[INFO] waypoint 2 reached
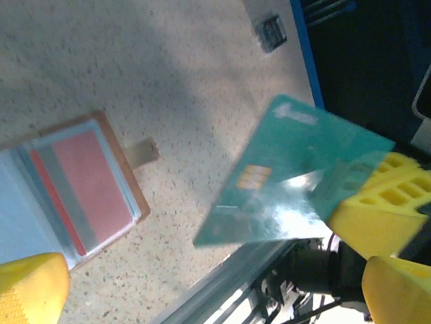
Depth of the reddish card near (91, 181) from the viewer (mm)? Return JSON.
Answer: {"value_mm": 236}
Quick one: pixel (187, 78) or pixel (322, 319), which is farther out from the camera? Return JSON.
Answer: {"value": "pixel (322, 319)"}
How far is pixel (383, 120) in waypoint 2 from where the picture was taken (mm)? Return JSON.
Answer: {"value_mm": 630}
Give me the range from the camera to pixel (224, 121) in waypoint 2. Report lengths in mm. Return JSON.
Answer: {"value_mm": 391}
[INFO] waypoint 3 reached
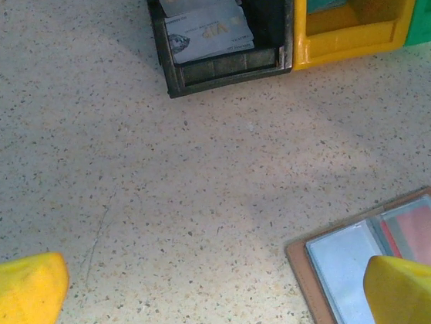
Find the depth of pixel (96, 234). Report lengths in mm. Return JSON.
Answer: {"value_mm": 261}
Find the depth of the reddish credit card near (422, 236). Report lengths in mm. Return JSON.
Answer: {"value_mm": 268}
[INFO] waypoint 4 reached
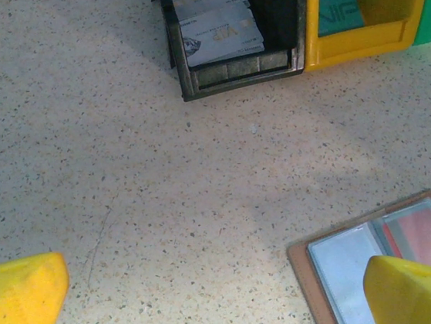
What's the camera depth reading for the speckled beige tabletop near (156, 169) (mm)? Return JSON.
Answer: {"value_mm": 281}
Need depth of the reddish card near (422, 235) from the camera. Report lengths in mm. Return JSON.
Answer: {"value_mm": 269}
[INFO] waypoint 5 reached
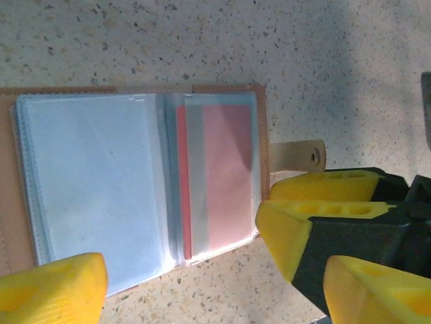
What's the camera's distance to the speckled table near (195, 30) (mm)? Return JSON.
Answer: {"value_mm": 171}
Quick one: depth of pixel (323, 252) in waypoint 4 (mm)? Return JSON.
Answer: {"value_mm": 259}
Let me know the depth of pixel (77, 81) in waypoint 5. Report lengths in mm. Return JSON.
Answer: {"value_mm": 137}
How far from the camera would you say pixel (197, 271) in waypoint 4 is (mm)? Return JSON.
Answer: {"value_mm": 258}
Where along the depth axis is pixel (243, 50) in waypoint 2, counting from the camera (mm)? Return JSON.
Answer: {"value_mm": 450}
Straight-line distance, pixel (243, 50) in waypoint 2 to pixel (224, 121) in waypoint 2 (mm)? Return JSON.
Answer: {"value_mm": 133}
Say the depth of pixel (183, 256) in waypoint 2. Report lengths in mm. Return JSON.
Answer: {"value_mm": 311}
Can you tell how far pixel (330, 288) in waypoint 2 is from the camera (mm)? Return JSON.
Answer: {"value_mm": 397}
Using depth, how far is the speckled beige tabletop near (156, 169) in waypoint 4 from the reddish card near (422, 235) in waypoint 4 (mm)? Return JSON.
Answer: {"value_mm": 248}
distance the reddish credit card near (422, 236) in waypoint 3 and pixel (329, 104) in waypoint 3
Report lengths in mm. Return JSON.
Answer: {"value_mm": 149}
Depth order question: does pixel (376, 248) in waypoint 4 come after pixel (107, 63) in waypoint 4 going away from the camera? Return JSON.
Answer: {"value": false}
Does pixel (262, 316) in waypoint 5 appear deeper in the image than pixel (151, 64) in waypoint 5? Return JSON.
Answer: {"value": true}
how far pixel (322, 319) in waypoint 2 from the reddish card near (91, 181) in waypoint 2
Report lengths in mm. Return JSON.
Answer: {"value_mm": 478}
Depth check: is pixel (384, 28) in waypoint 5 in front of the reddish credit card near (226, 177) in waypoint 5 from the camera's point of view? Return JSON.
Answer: {"value": false}
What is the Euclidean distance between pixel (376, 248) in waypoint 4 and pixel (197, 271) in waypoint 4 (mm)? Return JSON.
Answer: {"value_mm": 158}
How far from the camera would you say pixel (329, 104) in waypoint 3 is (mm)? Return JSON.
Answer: {"value_mm": 312}
